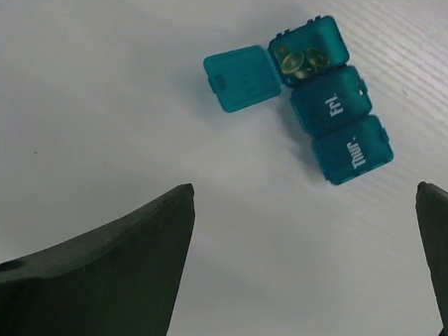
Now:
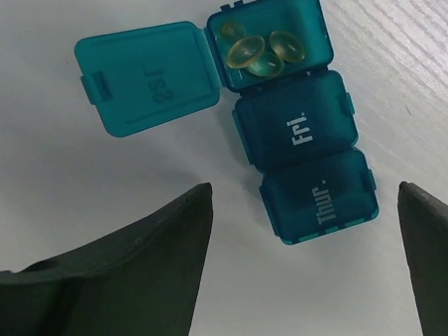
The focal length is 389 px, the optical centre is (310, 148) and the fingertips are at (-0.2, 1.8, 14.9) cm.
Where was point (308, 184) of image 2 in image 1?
[344, 140]
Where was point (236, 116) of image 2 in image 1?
[292, 101]
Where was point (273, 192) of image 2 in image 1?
[320, 149]
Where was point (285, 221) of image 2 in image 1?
[331, 169]
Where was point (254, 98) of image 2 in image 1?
[302, 88]
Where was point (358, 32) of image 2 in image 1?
[362, 43]
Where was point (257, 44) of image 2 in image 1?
[299, 57]
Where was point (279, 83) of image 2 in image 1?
[316, 77]
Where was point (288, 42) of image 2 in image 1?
[318, 54]
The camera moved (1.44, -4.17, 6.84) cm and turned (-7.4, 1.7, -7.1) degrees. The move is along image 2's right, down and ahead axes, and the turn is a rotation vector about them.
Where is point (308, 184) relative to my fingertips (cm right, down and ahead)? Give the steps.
Match in image 1: (344, 140)
Lens distortion: small
With the camera's turn undone = (344, 140) rotated by (7.4, -1.7, 7.1) degrees = (337, 93)
Disparity in y = 93 - 184 = -91 px
Pixels from centre = 93 - 148 = -55 px
Depth = (focal length * move down - pixels from centre * move ahead) / disparity = (389 * (-4.17) - (-55) * 6.84) / (-91) = (-1622.13 - (-376.2)) / (-91) = -1245.93 / (-91) = 13.7 cm
Right of the camera = (x - centre x) * depth / focal length = (308 - 310) * 13.7 / 389 = -0.1 cm
Down from the camera = (y - centre y) * depth / focal length = (184 - 148) * 13.7 / 389 = 1.3 cm
From the fingertips = (right, down, depth) - fingertips = (-0.1, 1.3, 13.7) - (-0.2, 1.8, 14.9) = (0.1, -0.5, -1.2) cm
Between the fingers? maybe
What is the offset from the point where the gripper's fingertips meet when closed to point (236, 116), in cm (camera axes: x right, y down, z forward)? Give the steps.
Match in image 1: (292, 101)
Lens distortion: small
With the camera's turn undone = (292, 101) rotated by (7.4, -1.7, 7.1) degrees = (289, 46)
Disparity in y = 46 - 116 = -70 px
Pixels from centre = 46 - 148 = -102 px
Depth = (focal length * move down - pixels from centre * move ahead) / disparity = (389 * (-4.17) - (-102) * 6.84) / (-70) = (-1622.13 - (-697.68)) / (-70) = -924.45 / (-70) = 13.2 cm
Right of the camera = (x - centre x) * depth / focal length = (236 - 310) * 13.2 / 389 = -2.5 cm
Down from the camera = (y - centre y) * depth / focal length = (116 - 148) * 13.2 / 389 = -1.1 cm
From the fingertips = (right, down, depth) - fingertips = (-2.5, -1.1, 13.2) - (-0.2, 1.8, 14.9) = (-2.3, -2.9, -1.7) cm
Between the fingers? no
